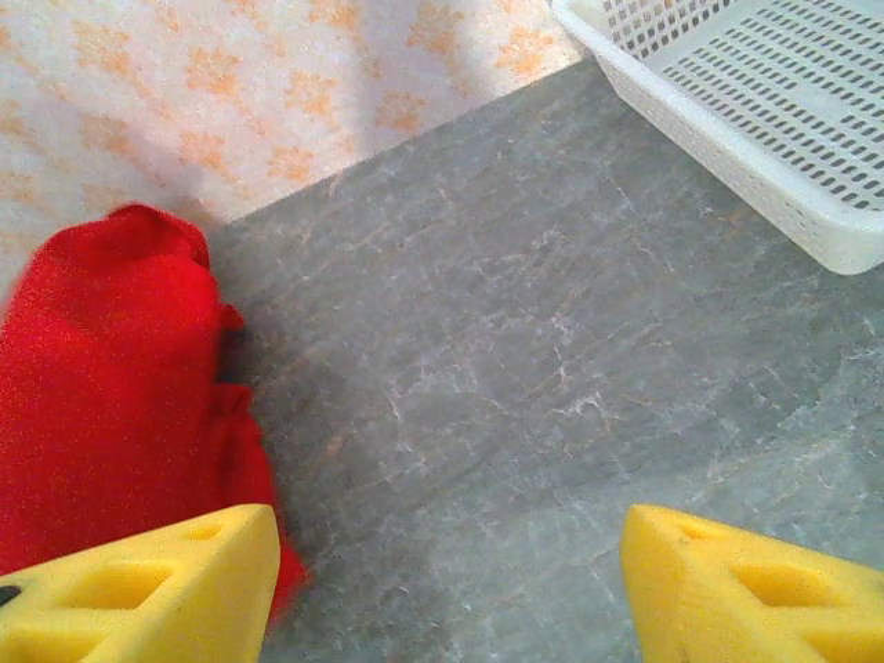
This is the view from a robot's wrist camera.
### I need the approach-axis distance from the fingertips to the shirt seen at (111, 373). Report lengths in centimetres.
25 centimeters

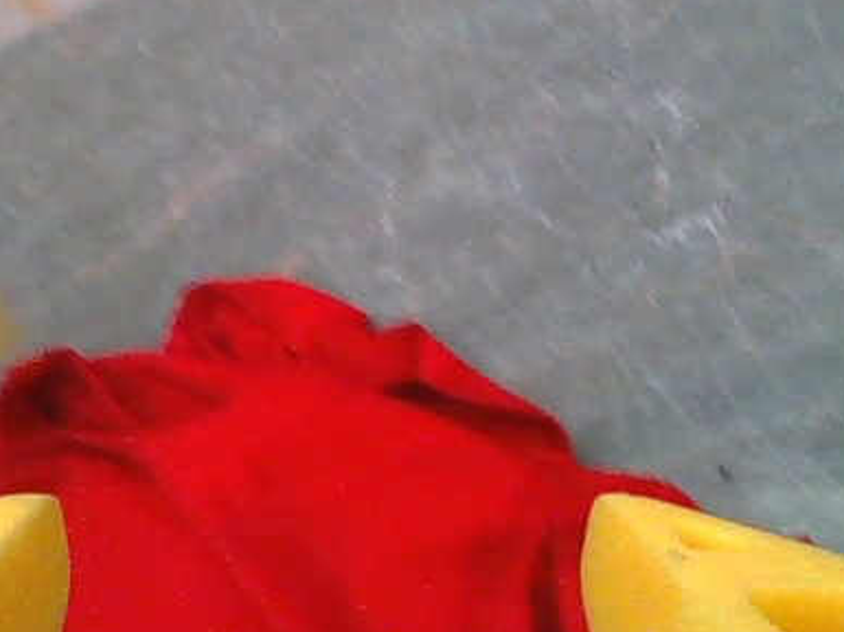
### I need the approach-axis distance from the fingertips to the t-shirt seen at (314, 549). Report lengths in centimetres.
16 centimeters

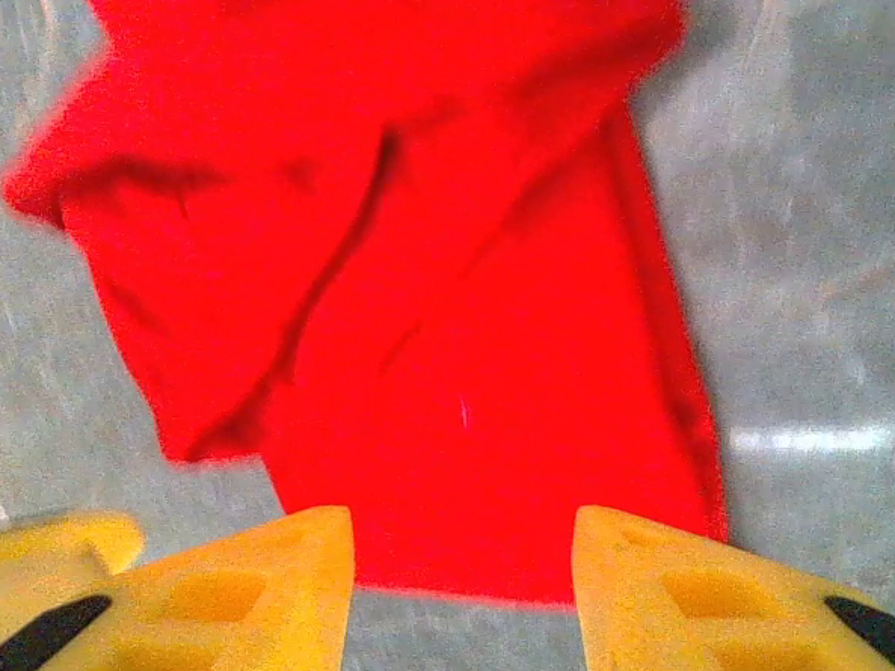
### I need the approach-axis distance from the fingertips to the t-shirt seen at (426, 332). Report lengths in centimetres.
10 centimeters

